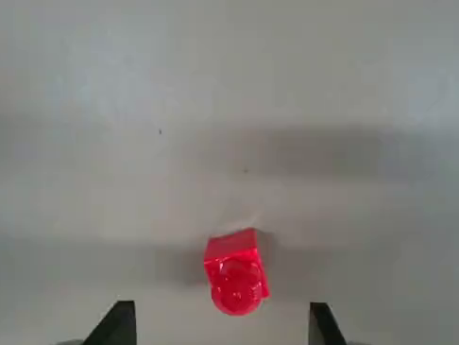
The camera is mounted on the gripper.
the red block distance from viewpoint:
8.0 inches
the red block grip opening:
1.2 inches
